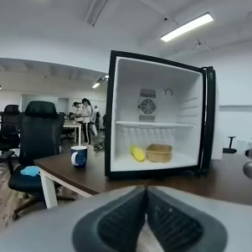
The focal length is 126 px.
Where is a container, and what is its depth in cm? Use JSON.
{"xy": [160, 154], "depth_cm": 52.2}
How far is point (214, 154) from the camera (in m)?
0.519
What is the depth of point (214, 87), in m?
0.495
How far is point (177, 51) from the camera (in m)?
3.723
